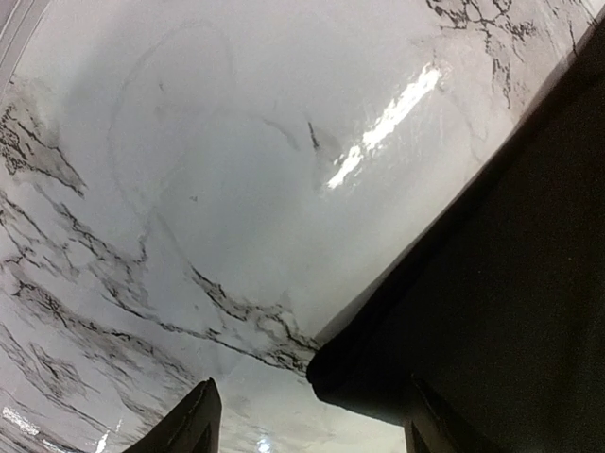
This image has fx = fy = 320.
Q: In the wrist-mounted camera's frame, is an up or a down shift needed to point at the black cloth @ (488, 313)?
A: Up
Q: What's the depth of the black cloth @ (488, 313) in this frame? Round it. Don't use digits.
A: Four inches
